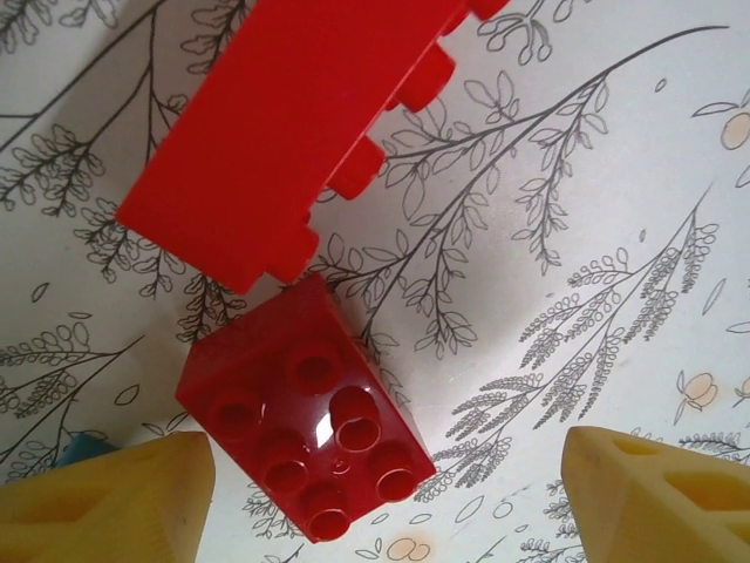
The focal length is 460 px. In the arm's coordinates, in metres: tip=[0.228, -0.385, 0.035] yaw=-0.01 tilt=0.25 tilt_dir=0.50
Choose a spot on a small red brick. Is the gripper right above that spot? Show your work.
Small red brick: pixel (307, 425)
Where the gripper would land: (387, 449)
Gap right in the picture ≈ -0.015 m
Gap up in the picture ≈ 0.009 m
Picture right, in the arm's axes = (cos(yaw), sin(yaw)) = (cos(-0.01), sin(-0.01)) = (1.000, -0.010)
Picture up, in the arm's axes = (-sin(yaw), cos(yaw)) = (0.010, 1.000)
Move = gap right × picture right + gap up × picture up = -0.015 × (1.000, -0.010) + 0.009 × (0.010, 1.000) = (-0.015, 0.009) m
Goal = tip + move = (0.228, -0.385) + (-0.015, 0.009) = (0.213, -0.376) m
Length of the move = √((-0.015)² + 0.009²) = 0.017 m
Lined up (within 0.02 m)? 0.017 < 0.02, so yes
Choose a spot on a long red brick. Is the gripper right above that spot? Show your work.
Long red brick: pixel (281, 129)
Where the gripper would land: (387, 449)
Gap right in the picture ≈ -0.016 m
Gap up in the picture ≈ 0.063 m
Picture right, in the arm's axes = (cos(yaw), sin(yaw)) = (cos(-0.01), sin(-0.01)) = (1.000, -0.010)
Picture up, in the arm's axes = (-sin(yaw), cos(yaw)) = (0.010, 1.000)
Move = gap right × picture right + gap up × picture up = -0.016 × (1.000, -0.010) + 0.063 × (0.010, 1.000) = (-0.015, 0.063) m
Goal = tip + move = (0.228, -0.385) + (-0.015, 0.063) = (0.213, -0.322) m
Length of the move = √((-0.015)² + 0.063²) = 0.065 m
Lined up (within 0.02 m)? 0.065 ≥ 0.02, so no
